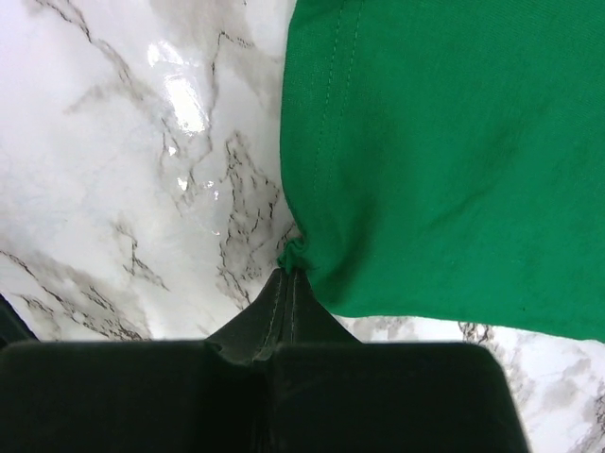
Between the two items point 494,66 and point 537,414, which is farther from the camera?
point 537,414

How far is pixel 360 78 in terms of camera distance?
124 mm

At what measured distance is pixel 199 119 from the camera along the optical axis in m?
0.13

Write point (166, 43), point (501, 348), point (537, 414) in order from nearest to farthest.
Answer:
point (166, 43), point (501, 348), point (537, 414)

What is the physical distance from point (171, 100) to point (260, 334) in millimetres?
84

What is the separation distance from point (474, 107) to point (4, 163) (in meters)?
0.17

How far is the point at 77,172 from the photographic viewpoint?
5.18 inches

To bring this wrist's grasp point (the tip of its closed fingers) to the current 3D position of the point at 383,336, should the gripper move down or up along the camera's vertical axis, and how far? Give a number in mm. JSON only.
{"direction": "down", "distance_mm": 34}

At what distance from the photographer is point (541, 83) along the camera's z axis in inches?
5.06

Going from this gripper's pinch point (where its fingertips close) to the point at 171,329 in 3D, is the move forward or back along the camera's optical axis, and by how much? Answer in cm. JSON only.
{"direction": "forward", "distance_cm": 2.1}

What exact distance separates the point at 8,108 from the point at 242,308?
0.370 feet

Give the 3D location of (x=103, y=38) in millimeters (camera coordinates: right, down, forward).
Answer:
(-62, -58, 112)

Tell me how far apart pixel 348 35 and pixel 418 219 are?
0.07m

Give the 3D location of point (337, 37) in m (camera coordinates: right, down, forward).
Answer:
(0.010, -0.061, 0.117)

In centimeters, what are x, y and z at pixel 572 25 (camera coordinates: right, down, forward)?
(8.7, -6.6, 12.0)

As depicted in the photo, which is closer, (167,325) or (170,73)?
(170,73)

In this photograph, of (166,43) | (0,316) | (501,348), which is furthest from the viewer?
(501,348)

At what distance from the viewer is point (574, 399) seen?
0.22 m

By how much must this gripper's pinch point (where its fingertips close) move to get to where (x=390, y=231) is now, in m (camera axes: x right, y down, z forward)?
(0.041, -0.018, 0.002)

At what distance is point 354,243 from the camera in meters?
0.15

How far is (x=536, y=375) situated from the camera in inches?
8.23

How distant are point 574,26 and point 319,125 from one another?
0.292 ft

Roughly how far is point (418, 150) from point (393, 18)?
0.04m

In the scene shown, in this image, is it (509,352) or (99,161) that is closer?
(99,161)

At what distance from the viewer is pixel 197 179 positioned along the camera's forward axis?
5.37 inches

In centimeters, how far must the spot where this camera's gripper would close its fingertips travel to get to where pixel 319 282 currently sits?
1.8

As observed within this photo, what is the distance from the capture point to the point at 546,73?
12.7 centimetres
